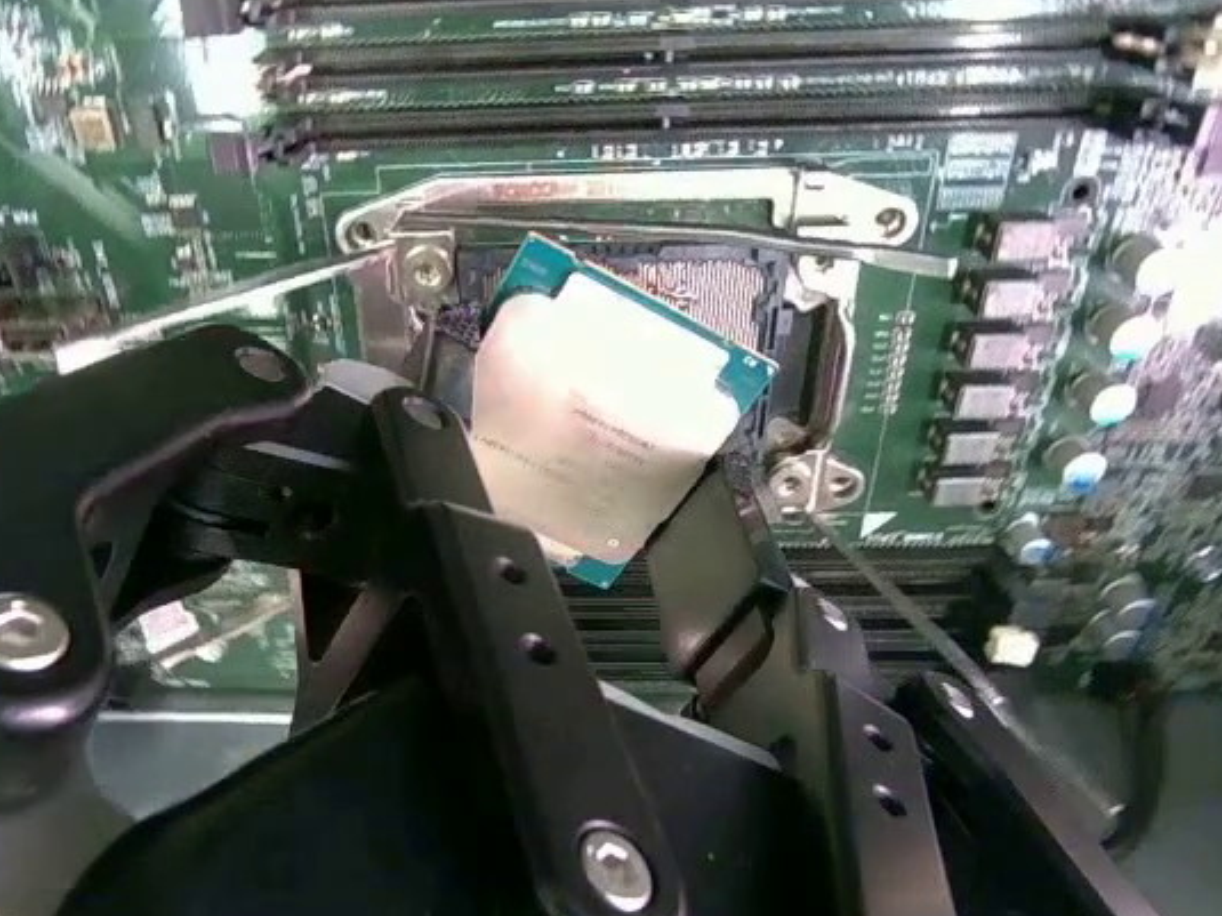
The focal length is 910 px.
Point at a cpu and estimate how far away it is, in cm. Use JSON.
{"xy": [611, 403], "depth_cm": 14.7}
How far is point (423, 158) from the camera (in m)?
0.15
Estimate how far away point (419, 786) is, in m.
0.07
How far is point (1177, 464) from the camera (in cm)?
18.3
